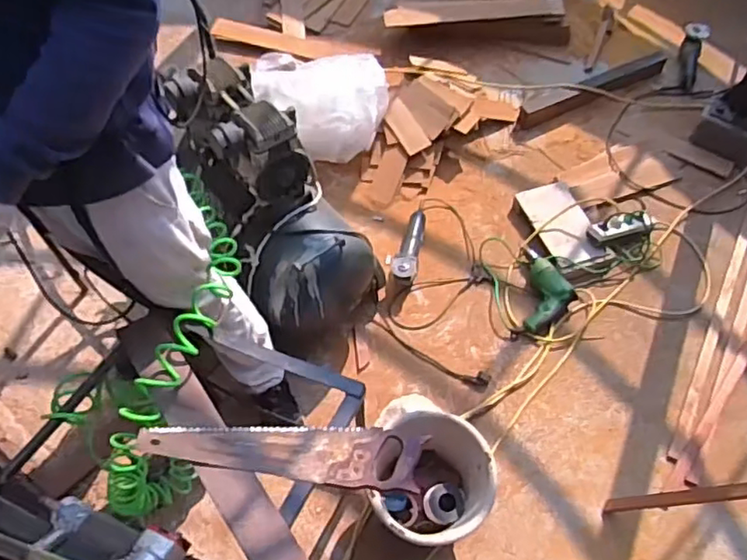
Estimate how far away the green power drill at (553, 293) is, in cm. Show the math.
Edges: (546, 257), (541, 336)
True size ≈ 22.3 cm
Size in pixels = √((546 − 541)² + (336 − 257)²) = 79 px
Focal length ≈ 620 px
Distance from the camera = focal length × true size / size in pixels = 620 × 22.3 / 79 = 175.0 cm
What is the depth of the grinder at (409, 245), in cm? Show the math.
Edges: (415, 210), (399, 291)
True size ≈ 23.3 cm
Size in pixels = √((415 − 399)² + (291 − 210)²) = 83 px
Distance from the camera = focal length × true size / size in pixels = 620 × 23.3 / 83 = 174.0 cm
